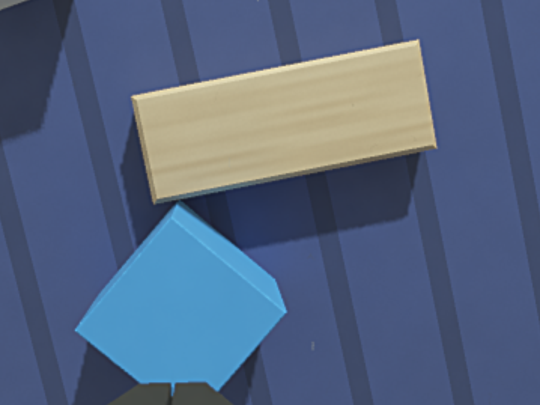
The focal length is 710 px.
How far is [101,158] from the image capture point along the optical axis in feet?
0.691

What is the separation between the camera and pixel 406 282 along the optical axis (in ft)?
0.729

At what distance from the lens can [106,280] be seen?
0.215m

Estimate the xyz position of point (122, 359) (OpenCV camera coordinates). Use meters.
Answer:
(-0.037, 0.040, 0.179)

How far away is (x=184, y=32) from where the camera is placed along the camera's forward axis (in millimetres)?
208

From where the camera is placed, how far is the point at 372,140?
20.0 cm

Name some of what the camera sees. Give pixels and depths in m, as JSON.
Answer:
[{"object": "block", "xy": [285, 122], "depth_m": 0.198}, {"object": "cube", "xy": [184, 306], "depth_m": 0.179}]

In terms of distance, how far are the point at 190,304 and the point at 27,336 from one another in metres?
0.067

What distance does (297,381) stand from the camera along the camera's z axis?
0.223 m

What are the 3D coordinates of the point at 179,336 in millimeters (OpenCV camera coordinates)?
(-23, 34, 180)

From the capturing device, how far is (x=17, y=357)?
0.216 m

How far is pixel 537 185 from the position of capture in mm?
222

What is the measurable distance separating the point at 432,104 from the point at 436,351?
0.249 feet

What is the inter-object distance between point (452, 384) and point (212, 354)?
0.087 meters
